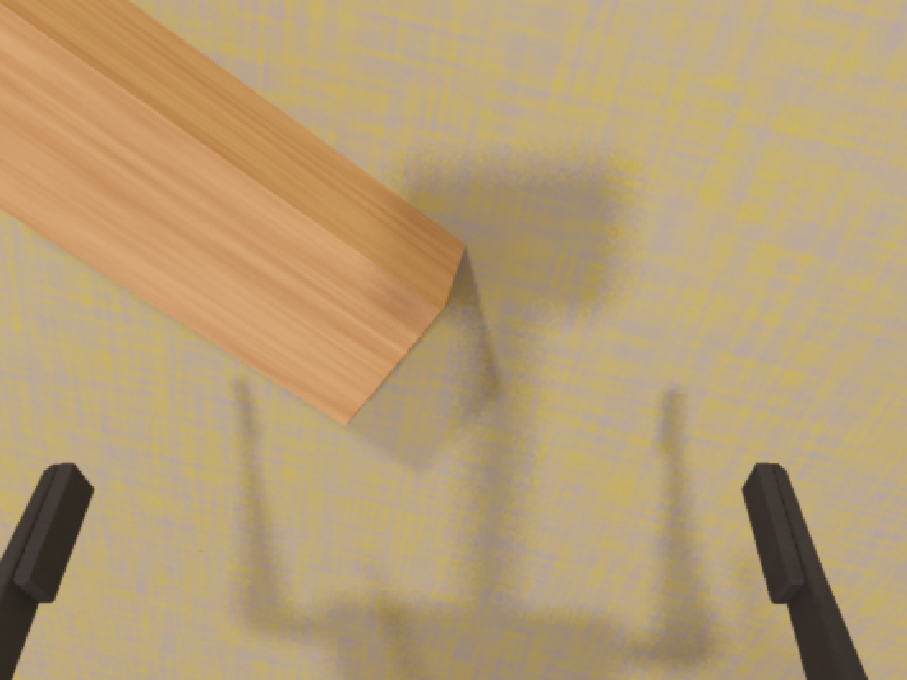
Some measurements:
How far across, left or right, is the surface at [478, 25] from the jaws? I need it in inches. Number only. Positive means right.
+0.4
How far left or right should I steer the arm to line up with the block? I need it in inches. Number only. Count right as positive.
-1.8
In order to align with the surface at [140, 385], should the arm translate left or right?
left
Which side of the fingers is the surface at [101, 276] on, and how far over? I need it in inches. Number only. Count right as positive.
-3.4
